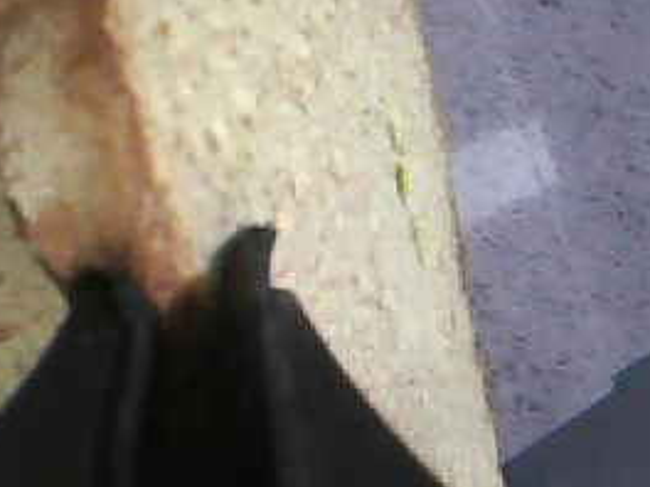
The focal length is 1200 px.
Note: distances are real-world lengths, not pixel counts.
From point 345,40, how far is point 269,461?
7.7cm

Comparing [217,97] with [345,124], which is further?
[345,124]

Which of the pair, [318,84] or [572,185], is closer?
[318,84]

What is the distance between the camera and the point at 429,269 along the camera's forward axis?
0.17m

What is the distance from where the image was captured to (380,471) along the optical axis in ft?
0.29

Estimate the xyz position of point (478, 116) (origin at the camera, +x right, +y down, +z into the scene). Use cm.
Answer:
(4.5, -3.7, 35.9)

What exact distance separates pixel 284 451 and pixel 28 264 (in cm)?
13.2

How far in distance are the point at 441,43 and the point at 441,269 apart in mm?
195

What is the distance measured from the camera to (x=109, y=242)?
116 mm

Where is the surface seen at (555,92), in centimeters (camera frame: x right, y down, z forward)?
(7.1, -4.7, 38.3)

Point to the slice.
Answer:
(222, 28)

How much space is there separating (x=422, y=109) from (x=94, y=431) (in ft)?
0.31

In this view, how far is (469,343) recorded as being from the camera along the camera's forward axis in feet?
0.57

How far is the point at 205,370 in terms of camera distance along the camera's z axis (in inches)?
4.62

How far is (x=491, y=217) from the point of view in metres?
0.36

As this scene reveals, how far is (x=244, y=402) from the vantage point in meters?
0.10

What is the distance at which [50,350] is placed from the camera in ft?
0.34

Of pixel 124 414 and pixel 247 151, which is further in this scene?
pixel 247 151
